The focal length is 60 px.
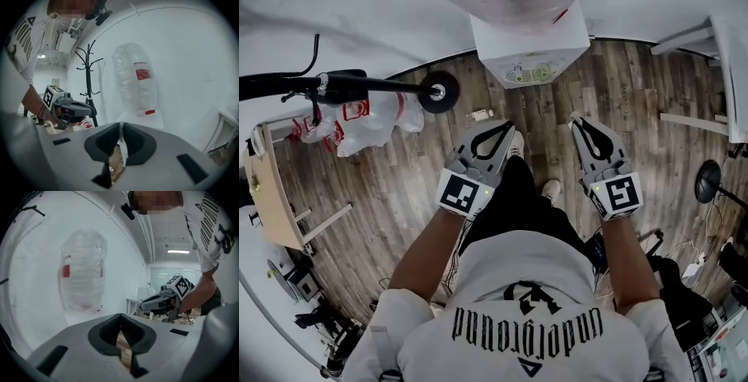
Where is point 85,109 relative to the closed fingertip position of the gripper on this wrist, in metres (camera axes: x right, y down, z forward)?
(-0.107, -0.005, 0.054)

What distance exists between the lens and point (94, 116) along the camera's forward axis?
0.656m

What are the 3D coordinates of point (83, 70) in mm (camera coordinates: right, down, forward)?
(-846, -558, 1114)

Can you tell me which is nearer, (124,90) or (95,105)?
(124,90)

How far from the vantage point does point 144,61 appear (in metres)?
0.276

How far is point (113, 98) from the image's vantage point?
715mm

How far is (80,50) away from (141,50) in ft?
6.352

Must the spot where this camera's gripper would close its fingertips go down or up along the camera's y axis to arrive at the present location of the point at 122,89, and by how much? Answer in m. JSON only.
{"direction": "up", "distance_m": 0.087}

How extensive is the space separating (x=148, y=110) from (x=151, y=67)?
0.262 meters

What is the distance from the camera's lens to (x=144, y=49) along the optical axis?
43.9 centimetres

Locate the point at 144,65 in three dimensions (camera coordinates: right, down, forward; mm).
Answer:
(133, -159, 277)

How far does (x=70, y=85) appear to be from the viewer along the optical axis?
82.55 inches

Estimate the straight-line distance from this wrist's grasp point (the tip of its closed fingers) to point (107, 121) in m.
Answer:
0.852

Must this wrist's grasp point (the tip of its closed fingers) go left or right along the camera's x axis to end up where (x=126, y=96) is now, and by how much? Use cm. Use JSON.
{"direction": "right", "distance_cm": 4.6}

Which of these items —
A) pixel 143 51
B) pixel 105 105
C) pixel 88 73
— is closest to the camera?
pixel 143 51

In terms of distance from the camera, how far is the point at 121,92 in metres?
0.363

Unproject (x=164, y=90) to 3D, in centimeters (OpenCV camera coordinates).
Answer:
(37.4, -3.4, 40.8)

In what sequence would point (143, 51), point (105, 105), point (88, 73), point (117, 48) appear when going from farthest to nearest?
point (105, 105) → point (88, 73) → point (117, 48) → point (143, 51)

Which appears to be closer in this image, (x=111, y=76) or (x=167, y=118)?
(x=167, y=118)

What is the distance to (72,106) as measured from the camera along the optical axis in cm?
14.2

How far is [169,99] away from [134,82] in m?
0.376

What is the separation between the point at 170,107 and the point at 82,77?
5.438 ft

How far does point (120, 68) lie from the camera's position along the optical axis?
0.317 meters

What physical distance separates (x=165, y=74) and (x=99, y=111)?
1.030m

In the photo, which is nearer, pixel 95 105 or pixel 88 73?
pixel 88 73

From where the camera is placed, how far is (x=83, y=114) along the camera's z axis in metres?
0.157

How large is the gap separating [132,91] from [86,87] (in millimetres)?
1148
